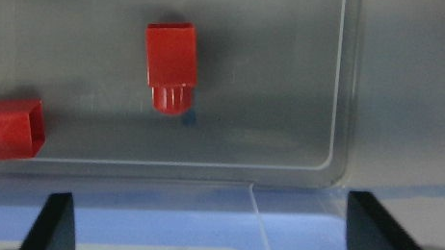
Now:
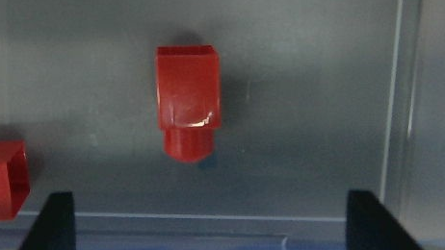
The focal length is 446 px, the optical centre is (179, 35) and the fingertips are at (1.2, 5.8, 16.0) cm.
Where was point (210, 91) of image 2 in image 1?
[189, 57]
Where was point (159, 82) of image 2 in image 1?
[149, 49]
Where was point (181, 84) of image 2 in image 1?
[166, 51]
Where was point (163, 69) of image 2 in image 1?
[152, 40]
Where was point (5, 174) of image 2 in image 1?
[27, 122]
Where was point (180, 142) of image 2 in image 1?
[166, 98]
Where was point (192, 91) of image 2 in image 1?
[174, 57]
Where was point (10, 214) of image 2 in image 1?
[31, 155]
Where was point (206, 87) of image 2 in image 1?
[186, 54]
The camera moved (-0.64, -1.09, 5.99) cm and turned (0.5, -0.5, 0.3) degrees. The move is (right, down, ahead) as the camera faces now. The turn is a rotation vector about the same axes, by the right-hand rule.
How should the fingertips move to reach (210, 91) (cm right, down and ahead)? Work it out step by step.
In image 1: (189, 57)
Lens distortion: small
Without the rotation = (189, 57) rotated by (-0.5, 0.5, -0.3) degrees = (193, 61)
Parallax in y = 61 - 91 = -30 px
Pixels from centre = 61 - 35 = 26 px
Depth = (focal length · move down - pixels from centre · move ahead) / parallax = (446 · (-1.09) - 26 · 5.99) / (-30) = (-486.14 - 155.74) / (-30) = -641.88 / (-30) = 21.4 cm
Right of the camera = (x - centre x) · depth / focal length = (210 - 179) · 21.4 / 446 = 1.5 cm
Down from the camera = (y - centre y) · depth / focal length = (91 - 35) · 21.4 / 446 = 2.7 cm
From the fingertips = (right, down, depth) - fingertips = (1.5, 2.7, 21.4) - (1.2, 5.8, 16.0) = (0.3, -3.1, 5.4) cm
Between the fingers? no
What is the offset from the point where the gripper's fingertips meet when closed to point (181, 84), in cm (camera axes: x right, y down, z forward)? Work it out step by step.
In image 1: (166, 51)
Lens distortion: small
Without the rotation = (166, 51) rotated by (-0.5, 0.5, -0.3) degrees = (170, 55)
Parallax in y = 55 - 84 = -29 px
Pixels from centre = 55 - 35 = 20 px
Depth = (focal length · move down - pixels from centre · move ahead) / parallax = (446 · (-1.09) - 20 · 5.99) / (-29) = (-486.14 - 119.8) / (-29) = -605.94 / (-29) = 20.9 cm
Right of the camera = (x - centre x) · depth / focal length = (181 - 179) · 20.9 / 446 = 0.1 cm
Down from the camera = (y - centre y) · depth / focal length = (84 - 35) · 20.9 / 446 = 2.3 cm
From the fingertips = (right, down, depth) - fingertips = (0.1, 2.3, 20.9) - (1.2, 5.8, 16.0) = (-1.1, -3.5, 4.9) cm
Between the fingers? no
